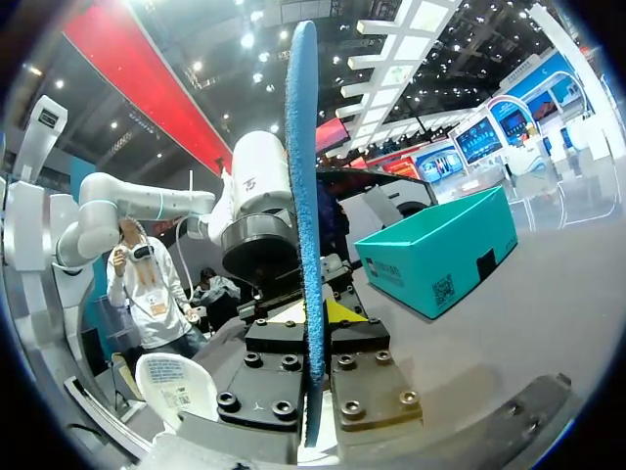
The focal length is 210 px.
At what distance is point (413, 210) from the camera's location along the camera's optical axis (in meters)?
2.72

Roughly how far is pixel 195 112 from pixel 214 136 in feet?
3.53

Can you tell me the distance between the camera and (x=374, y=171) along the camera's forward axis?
2661 mm

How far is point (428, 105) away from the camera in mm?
6250

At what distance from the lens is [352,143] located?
272.51 inches

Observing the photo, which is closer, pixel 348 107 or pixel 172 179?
pixel 172 179

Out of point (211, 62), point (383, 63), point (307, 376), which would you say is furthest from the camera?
point (383, 63)

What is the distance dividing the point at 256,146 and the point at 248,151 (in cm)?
1.6

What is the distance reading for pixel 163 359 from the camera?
0.10 m

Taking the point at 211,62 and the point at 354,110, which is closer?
the point at 211,62

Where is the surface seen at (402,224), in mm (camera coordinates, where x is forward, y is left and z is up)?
(658, -285, 3)

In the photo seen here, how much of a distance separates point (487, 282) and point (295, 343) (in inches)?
15.14

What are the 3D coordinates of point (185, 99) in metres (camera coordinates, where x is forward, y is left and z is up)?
(3.817, 3.414, 3.254)

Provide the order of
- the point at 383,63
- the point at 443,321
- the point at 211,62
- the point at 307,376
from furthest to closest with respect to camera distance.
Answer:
the point at 383,63 → the point at 211,62 → the point at 443,321 → the point at 307,376

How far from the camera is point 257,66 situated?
161.25 inches

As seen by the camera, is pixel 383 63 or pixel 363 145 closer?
pixel 383 63

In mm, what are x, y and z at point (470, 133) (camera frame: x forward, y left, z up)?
(5020, -5112, 3058)

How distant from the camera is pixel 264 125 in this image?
5794mm

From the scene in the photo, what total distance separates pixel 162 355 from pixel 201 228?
21.91 inches

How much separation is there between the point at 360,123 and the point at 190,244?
6.63 m

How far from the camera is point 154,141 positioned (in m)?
4.02

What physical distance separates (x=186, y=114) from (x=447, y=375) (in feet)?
20.54

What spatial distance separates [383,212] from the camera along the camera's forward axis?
2.600 ft
